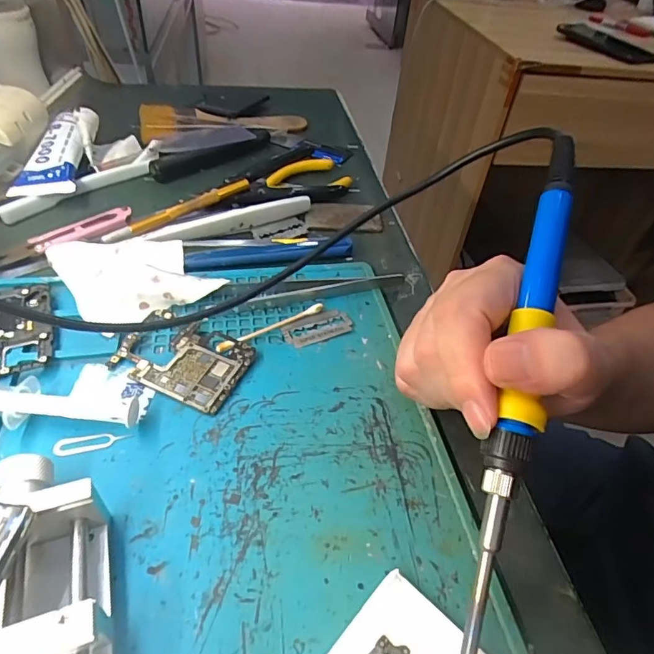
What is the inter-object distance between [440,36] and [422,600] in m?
0.958

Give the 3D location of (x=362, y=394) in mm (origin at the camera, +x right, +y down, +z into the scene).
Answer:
(19, 36, 247)

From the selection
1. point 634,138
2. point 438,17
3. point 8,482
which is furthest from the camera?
point 438,17

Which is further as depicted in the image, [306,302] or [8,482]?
[306,302]

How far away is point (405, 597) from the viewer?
17.6 centimetres

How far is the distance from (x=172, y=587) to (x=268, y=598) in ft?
0.120

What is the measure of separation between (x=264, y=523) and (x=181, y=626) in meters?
0.046

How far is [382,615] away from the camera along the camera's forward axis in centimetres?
17.1

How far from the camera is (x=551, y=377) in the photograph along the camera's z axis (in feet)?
0.518

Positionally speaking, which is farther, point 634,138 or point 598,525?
point 634,138

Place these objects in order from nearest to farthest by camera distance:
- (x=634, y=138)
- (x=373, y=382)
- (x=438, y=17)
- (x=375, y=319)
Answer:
(x=373, y=382) → (x=375, y=319) → (x=634, y=138) → (x=438, y=17)

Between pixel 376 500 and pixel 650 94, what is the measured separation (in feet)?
2.717

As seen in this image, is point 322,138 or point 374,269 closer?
point 374,269

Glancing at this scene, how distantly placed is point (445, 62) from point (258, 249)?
82.2cm

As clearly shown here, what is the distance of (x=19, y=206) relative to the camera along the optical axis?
334mm

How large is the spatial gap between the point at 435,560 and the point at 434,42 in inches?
36.80

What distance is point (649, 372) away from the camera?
30.0 centimetres

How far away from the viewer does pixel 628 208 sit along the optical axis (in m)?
1.169

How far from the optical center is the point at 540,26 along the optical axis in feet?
2.807

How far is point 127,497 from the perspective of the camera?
20.0 cm

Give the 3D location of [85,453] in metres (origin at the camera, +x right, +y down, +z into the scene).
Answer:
(-0.110, 0.058, 0.213)

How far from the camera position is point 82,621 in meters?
0.143

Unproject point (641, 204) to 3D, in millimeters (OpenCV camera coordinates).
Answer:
(806, -312, 1171)
